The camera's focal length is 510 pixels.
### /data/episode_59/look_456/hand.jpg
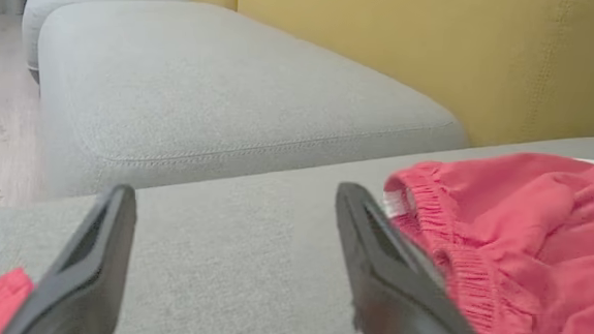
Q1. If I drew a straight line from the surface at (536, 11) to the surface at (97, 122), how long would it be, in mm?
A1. 589

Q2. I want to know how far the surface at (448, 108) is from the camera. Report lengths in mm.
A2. 833

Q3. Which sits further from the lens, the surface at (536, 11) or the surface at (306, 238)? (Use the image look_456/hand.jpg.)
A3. surface at (536, 11)

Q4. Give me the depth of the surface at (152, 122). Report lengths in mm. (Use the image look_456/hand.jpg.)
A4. 586

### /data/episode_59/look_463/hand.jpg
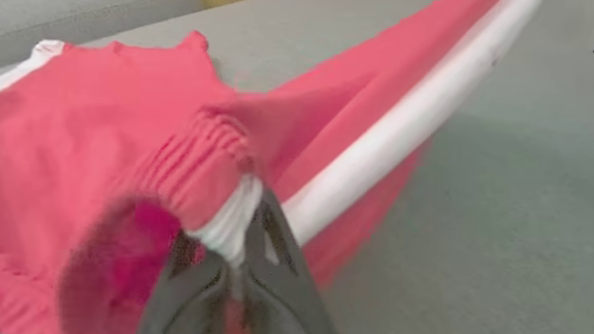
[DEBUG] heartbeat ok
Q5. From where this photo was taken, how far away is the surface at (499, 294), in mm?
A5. 266

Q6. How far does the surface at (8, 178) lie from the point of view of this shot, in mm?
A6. 237

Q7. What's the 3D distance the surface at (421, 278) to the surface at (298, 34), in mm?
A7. 283

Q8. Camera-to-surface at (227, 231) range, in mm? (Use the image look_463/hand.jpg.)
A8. 90

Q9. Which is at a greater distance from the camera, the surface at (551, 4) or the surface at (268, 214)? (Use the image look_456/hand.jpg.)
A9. surface at (551, 4)

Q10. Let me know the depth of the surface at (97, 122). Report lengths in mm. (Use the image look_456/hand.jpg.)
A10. 592

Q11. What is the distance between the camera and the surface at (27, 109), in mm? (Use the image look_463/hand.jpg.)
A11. 287

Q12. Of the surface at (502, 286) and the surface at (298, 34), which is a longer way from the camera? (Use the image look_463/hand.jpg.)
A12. surface at (298, 34)

